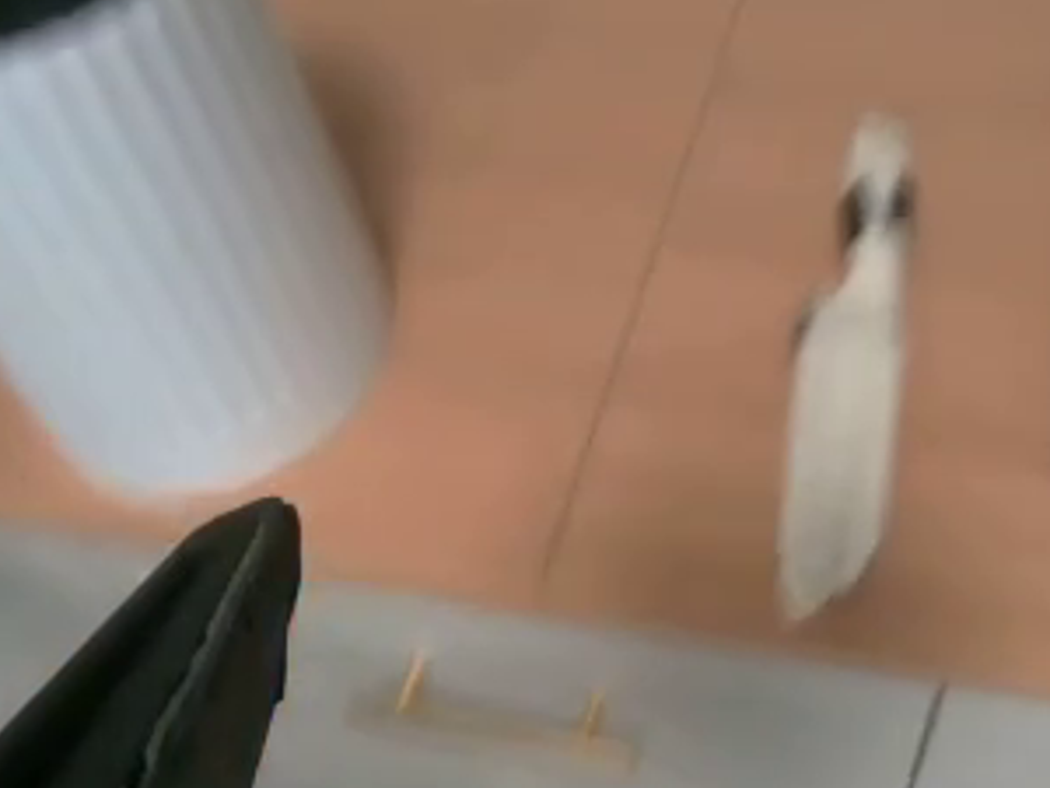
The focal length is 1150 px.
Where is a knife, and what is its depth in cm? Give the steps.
Location: (845, 411)
Endpoints: (794, 365), (902, 375)
Apparent size = √((902 − 794)² + (375 − 365)²) = 108 px
Actual size ≈ 4.2 cm
Distance = focal length × actual size ÷ apparent size = 1150 × 4.2 ÷ 108 = 44.7 cm
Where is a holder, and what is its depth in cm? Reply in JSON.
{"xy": [85, 222], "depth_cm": 34.8}
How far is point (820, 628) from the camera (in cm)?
40.0
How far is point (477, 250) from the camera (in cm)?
51.2
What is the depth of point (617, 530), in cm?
42.7
